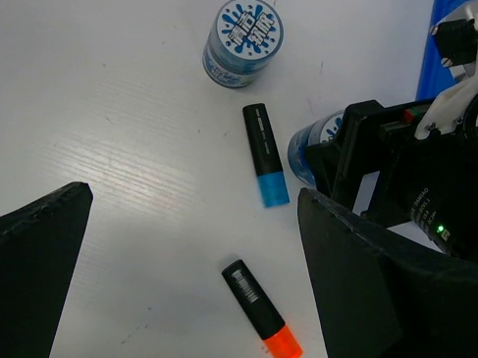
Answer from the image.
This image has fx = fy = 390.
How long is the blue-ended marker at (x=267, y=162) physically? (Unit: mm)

103mm

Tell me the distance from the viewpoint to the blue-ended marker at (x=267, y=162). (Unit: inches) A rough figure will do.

15in

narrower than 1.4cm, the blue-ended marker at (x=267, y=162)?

no

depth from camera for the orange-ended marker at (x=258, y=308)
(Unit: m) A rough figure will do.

0.36m

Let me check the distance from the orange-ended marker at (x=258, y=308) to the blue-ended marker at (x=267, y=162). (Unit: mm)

138mm

